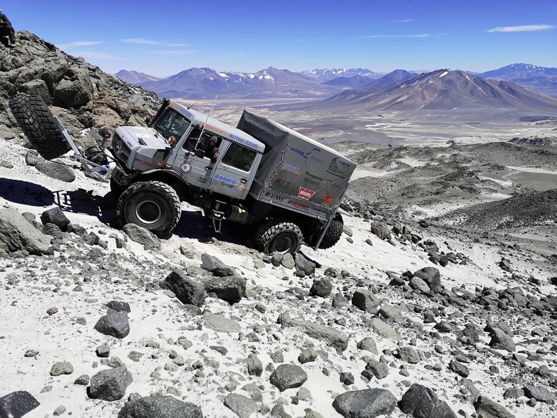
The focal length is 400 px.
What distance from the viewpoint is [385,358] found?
5.93m

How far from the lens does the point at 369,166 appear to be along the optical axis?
136 ft

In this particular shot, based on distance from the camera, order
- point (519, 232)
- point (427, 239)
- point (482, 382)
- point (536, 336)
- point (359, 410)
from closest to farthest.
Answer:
point (359, 410), point (482, 382), point (536, 336), point (427, 239), point (519, 232)

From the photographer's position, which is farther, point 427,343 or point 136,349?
point 427,343

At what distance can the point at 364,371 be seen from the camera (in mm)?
5395

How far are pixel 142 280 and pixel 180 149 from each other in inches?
127

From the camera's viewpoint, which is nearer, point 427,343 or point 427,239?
point 427,343

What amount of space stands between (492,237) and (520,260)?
12.4 feet

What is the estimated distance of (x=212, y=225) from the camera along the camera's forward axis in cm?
1017

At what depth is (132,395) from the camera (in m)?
3.95

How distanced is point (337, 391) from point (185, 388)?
1.87m

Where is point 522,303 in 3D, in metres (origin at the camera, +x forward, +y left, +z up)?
(10.63, -6.46, -2.51)

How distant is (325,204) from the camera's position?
33.1 feet

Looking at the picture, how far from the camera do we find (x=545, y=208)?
2331cm

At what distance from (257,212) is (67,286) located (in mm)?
4888

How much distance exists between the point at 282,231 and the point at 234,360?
4898mm

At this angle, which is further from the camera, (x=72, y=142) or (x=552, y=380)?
(x=72, y=142)

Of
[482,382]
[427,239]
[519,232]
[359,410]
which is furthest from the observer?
[519,232]

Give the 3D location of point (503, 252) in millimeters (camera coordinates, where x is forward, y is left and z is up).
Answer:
(16453, -9194, -1774)

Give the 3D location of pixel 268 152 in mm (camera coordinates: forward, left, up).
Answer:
(9148, 216, 1292)

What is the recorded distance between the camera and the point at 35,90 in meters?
11.4

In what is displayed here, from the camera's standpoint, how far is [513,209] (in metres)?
24.3

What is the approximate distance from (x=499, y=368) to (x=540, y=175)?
3451cm
